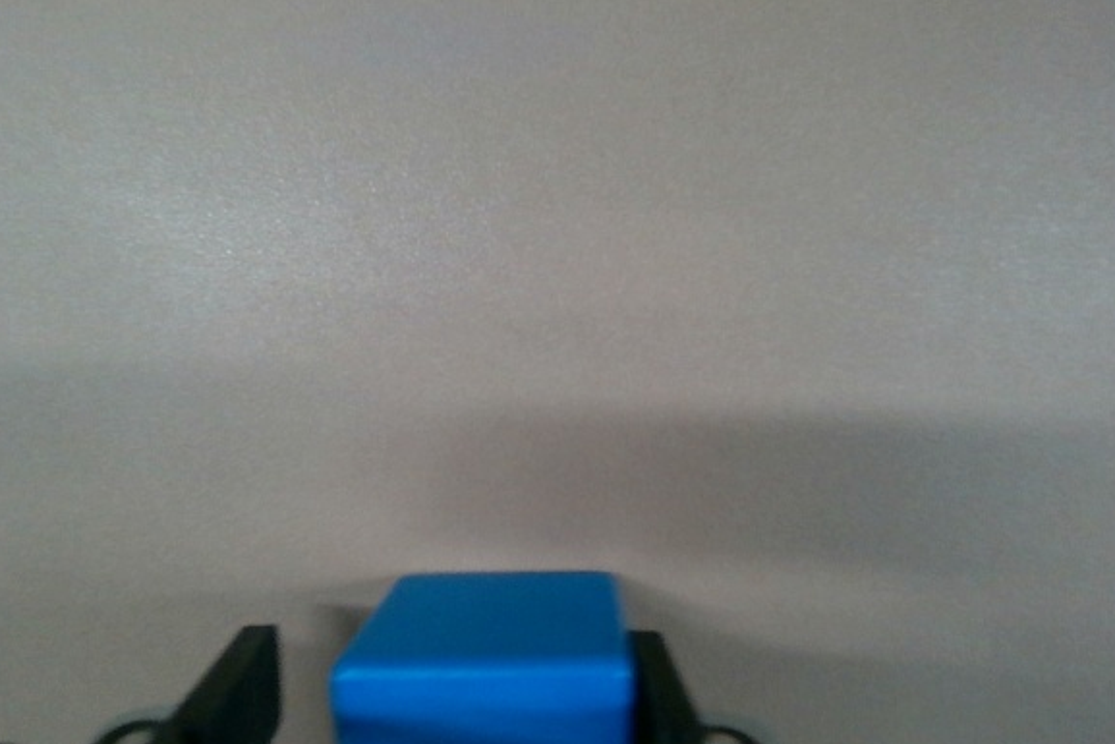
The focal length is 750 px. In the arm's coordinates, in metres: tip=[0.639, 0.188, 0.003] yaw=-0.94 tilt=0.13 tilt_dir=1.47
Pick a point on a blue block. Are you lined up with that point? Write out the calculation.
Blue block: pixel (486, 708)
Where the gripper would land: (458, 661)
Error right in the picture ≈ 0.010 m
Error up in the picture ≈ 0.009 m, after correcting for the viewing angle (in raw pixels, the point is below the landing spot)
Picture right, in the arm's axes = (cos(yaw), sin(yaw)) = (cos(-0.94), sin(-0.94)) = (0.590, -0.808)
Picture up, in the arm's axes = (-sin(yaw), cos(yaw)) = (0.808, 0.590)
Move = error right × picture right + error up × picture up = 0.010 × (0.590, -0.808) + 0.009 × (0.808, 0.590) = (0.013, -0.003) m
Target = tip + move = (0.639, 0.188) + (0.013, -0.003) = (0.652, 0.185) m
Distance to move = √(0.013² + (-0.003)²) = 0.013 m
Lined up (within 0.02 m)? 0.013 < 0.02, so yes
